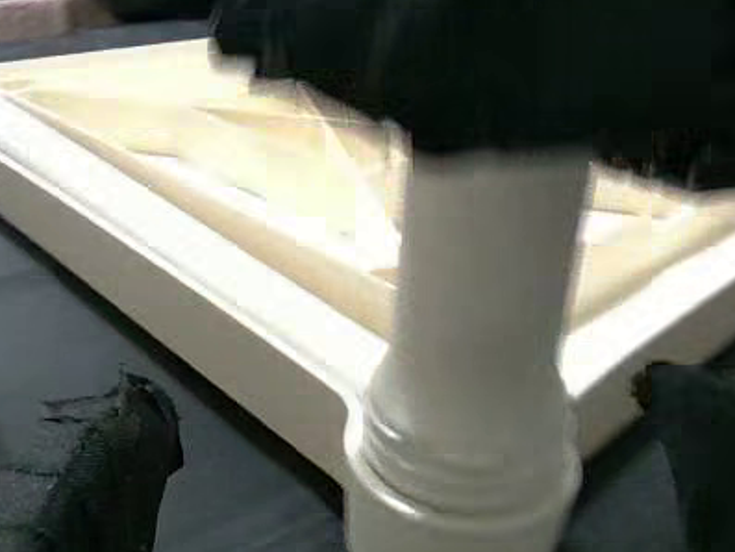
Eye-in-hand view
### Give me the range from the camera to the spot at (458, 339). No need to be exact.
About 14 centimetres.

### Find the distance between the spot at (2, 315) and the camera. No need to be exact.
Looks like 29 centimetres.

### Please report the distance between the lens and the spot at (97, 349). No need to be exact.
It's roughly 27 centimetres from the lens.

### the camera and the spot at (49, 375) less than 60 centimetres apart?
Yes

